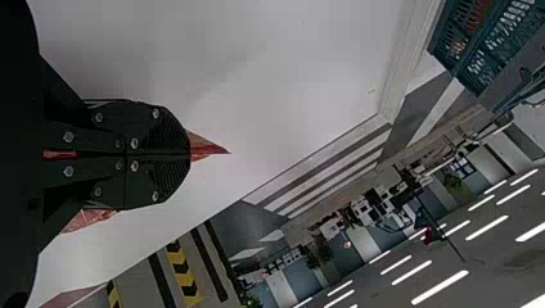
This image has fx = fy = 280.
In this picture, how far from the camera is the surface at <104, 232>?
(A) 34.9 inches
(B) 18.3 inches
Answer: B
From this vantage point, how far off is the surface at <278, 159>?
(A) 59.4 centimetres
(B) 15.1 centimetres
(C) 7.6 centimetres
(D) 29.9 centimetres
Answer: A
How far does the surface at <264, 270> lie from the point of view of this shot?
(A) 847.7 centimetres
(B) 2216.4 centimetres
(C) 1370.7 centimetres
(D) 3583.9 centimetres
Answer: C
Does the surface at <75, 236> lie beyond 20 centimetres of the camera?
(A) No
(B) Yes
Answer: B
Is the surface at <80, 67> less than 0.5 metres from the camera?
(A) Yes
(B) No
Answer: A
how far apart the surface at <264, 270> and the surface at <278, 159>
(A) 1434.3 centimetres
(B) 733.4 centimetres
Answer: A
